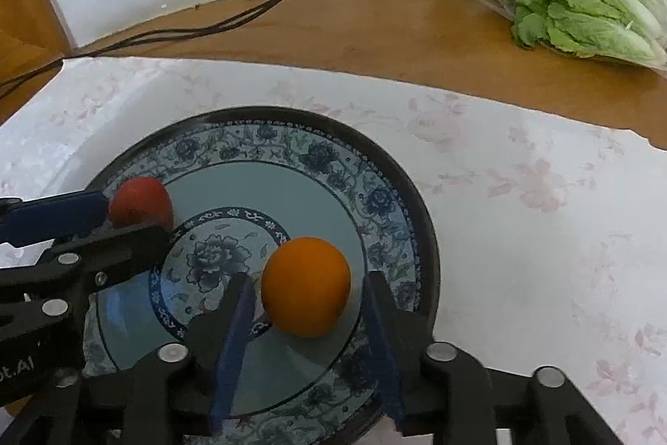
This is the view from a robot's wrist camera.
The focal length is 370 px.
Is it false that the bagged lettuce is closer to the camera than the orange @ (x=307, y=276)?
yes
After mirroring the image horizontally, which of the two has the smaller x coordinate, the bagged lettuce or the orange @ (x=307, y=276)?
the bagged lettuce
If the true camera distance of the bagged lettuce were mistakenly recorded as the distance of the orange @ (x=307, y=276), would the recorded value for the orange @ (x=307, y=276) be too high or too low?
too high
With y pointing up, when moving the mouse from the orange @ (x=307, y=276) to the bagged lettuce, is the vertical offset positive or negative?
positive
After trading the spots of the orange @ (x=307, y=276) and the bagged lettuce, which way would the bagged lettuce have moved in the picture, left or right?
left
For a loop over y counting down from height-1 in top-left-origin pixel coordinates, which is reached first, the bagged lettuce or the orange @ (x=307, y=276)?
the orange
